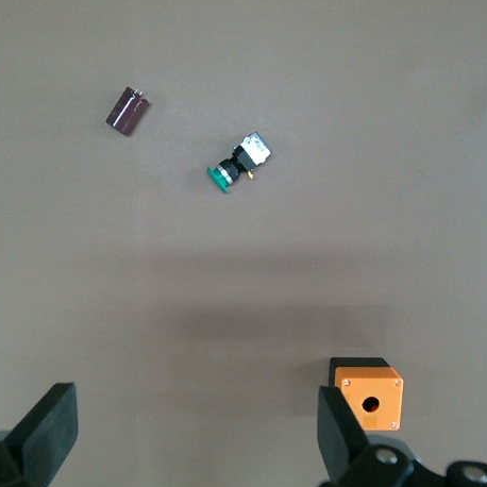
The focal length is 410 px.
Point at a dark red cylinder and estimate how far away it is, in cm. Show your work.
Location: (129, 111)
Edge pixels: (116, 130), (140, 92)
Size in pixels = sqrt((140 - 116)^2 + (130 - 92)^2) = 45 px
Real size ≈ 5.4 cm
Depth = focal length * real size / size in pixels = 410 * 5.4 / 45 = 49.2 cm
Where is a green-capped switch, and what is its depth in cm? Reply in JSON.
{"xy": [236, 166], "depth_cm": 51.0}
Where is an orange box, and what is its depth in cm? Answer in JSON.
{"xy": [383, 390], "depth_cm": 51.2}
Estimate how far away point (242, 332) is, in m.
0.565
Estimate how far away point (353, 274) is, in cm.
55.1
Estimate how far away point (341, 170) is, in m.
0.529
